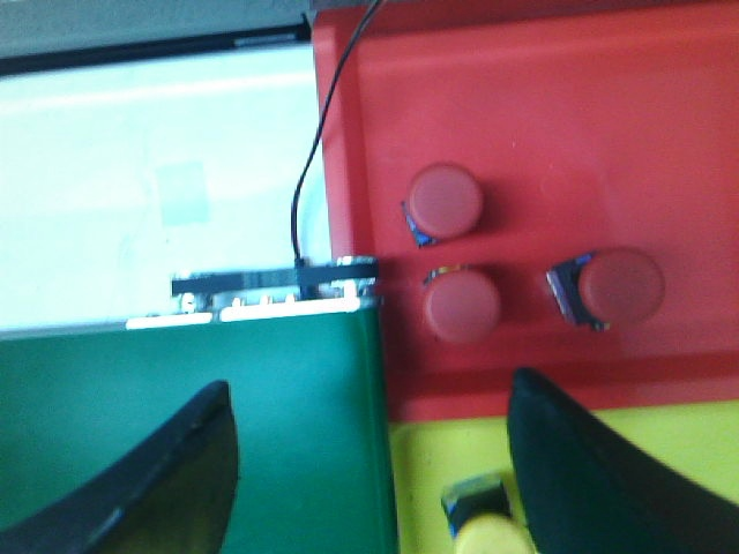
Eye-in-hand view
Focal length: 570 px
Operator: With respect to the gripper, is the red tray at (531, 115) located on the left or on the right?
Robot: For the red tray at (531, 115), it's right.
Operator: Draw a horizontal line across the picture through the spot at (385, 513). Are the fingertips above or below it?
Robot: In the picture, the fingertips are above the spot at (385, 513).
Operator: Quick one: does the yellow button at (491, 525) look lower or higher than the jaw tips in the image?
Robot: The yellow button at (491, 525) is lower in the image.
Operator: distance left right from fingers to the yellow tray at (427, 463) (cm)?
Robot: 3.3 centimeters right to line up with the yellow tray at (427, 463).
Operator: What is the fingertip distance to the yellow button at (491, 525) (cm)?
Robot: Roughly 18.4 centimeters.
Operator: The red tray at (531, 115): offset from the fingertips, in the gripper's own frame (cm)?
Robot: The hand-frame displacement from the fingertips to the red tray at (531, 115) is 9.6 centimeters right, 3.3 centimeters up and 26.1 centimeters forward.
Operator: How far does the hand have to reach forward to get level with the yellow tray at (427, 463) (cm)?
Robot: 18.2 centimeters.
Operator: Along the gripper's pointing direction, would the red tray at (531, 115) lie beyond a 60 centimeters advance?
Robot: no
